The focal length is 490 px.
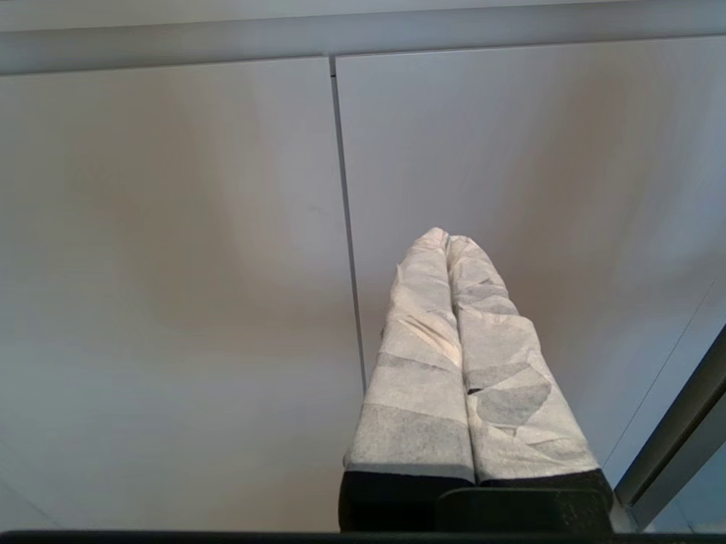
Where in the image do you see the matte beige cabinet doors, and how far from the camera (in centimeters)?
(144, 265), 48.6 centimeters

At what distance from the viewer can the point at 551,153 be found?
1.489 ft

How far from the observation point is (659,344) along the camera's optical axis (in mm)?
708

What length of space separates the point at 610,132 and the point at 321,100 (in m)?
0.268

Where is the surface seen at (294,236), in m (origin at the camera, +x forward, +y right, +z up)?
(0.484, -0.064, 0.034)

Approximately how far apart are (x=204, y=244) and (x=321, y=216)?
0.366ft

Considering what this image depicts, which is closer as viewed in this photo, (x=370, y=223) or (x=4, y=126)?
(x=4, y=126)

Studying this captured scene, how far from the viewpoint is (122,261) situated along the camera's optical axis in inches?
18.90

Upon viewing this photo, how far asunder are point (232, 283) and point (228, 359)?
12.5 centimetres

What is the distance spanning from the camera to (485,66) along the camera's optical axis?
39.0cm

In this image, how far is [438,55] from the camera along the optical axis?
38.0 centimetres

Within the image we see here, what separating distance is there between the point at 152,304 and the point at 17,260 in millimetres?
117

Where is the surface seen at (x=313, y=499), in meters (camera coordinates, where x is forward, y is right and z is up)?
(0.912, -0.088, -0.415)

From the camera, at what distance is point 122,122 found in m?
0.390

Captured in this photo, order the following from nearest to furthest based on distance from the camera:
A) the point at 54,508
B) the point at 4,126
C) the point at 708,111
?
the point at 4,126
the point at 708,111
the point at 54,508

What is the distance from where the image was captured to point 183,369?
1.969 feet

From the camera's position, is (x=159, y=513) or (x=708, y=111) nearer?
(x=708, y=111)

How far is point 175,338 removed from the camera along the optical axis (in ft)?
1.846
